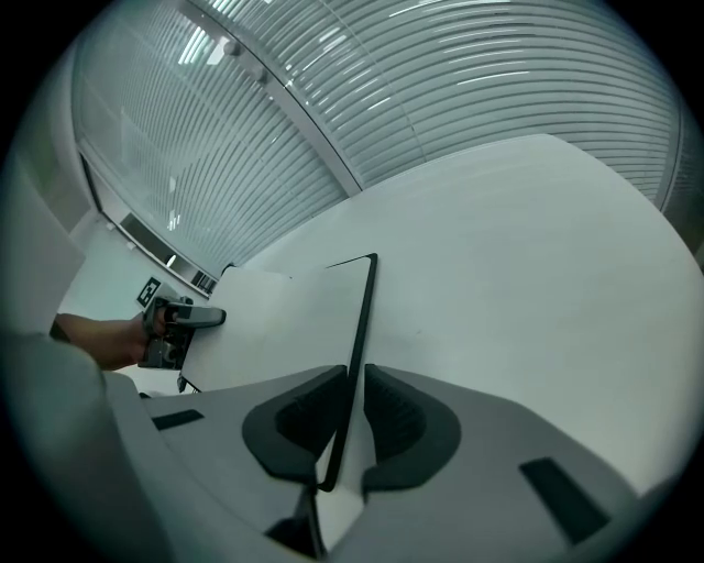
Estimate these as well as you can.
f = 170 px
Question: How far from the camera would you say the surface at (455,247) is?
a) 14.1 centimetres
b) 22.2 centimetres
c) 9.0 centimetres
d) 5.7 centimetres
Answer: a

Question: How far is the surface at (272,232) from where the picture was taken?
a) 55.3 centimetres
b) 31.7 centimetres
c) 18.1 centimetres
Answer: a

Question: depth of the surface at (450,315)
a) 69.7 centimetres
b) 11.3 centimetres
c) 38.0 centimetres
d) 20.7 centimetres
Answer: b

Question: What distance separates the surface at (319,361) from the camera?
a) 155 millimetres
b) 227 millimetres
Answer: a

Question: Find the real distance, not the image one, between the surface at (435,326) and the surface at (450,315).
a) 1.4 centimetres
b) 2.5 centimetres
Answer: a

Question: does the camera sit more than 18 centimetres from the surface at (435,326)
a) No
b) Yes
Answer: a

